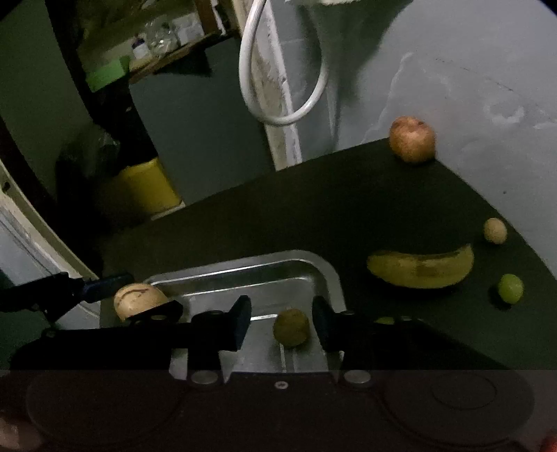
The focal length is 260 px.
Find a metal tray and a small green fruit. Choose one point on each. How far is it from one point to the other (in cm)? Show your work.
Metal tray: pixel (324, 268), depth: about 21.5 cm
Small green fruit: pixel (291, 328), depth: about 17.8 cm
Offset in the image plane: about 4.8 cm
Depth offset = 21.5 - 17.8 = 3.7 cm
Straight-line distance = sqrt(offset in the image plane^2 + depth offset^2) = sqrt(4.8^2 + 3.7^2) = 6.1 cm
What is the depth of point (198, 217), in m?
0.310
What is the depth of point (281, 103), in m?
0.527
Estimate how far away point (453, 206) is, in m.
0.251
